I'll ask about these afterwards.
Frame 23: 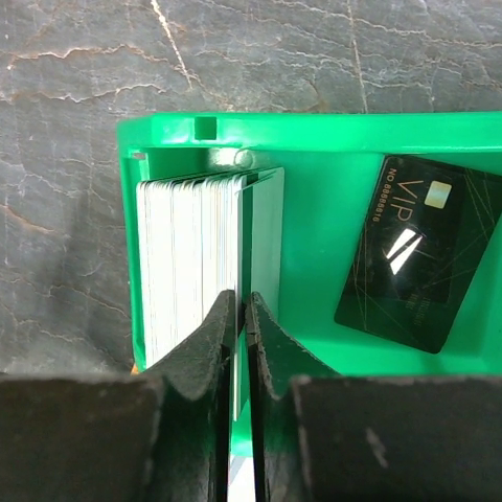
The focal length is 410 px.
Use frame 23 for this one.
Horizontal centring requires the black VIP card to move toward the left.
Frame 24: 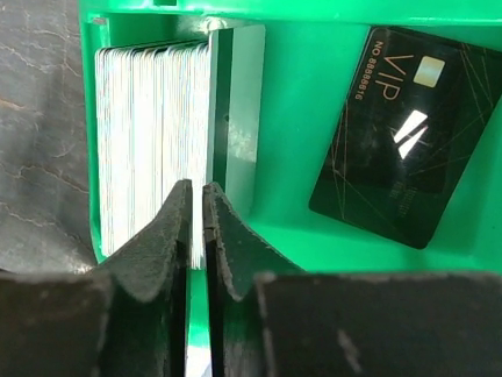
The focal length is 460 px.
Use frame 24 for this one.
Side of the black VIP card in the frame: right.
